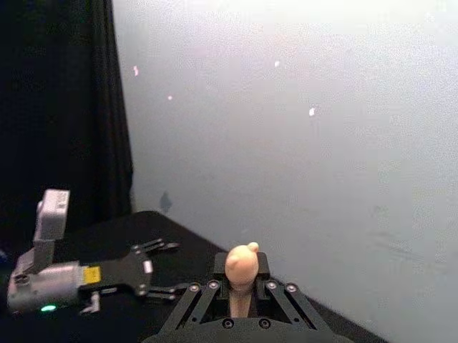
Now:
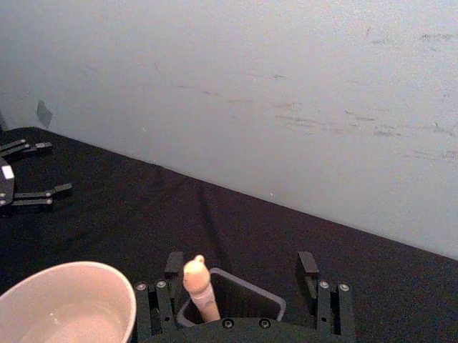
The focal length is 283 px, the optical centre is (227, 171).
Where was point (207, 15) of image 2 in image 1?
[312, 149]
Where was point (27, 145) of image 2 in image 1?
[161, 244]
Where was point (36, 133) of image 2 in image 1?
[157, 220]
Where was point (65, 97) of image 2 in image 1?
[185, 193]
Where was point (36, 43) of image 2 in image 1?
[173, 152]
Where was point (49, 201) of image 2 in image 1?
[171, 297]
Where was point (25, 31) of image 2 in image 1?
[167, 144]
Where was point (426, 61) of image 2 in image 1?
out of view
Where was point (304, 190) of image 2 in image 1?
[406, 324]
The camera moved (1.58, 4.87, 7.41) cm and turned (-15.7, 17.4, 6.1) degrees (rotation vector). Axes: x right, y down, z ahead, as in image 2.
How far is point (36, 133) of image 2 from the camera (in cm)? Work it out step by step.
Match in image 1: (157, 220)
Lens distortion: small
Corrected for the turn = (157, 220) rotated by (15.7, -17.4, -6.1) degrees = (59, 156)
Shift in x = 59 - 36 = 23 px
Pixels from centre = 59 - 227 = -168 px
Depth = (focal length * move right - pixels from centre * move ahead) / shift = (283 * 1.58 - (-168) * 7.41) / 23 = (447.14 - (-1244.88)) / 23 = 1692.02 / 23 = 73.6 cm
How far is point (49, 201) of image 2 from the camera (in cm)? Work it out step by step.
Match in image 1: (171, 297)
Lens distortion: small
Corrected for the turn = (171, 297) rotated by (15.7, -17.4, -6.1) degrees = (93, 230)
Shift in x = 93 - 49 = 44 px
Pixels from centre = 93 - 227 = -134 px
Depth = (focal length * move right - pixels from centre * move ahead) / shift = (283 * 1.58 - (-134) * 7.41) / 44 = (447.14 - (-992.94)) / 44 = 1440.08 / 44 = 32.7 cm
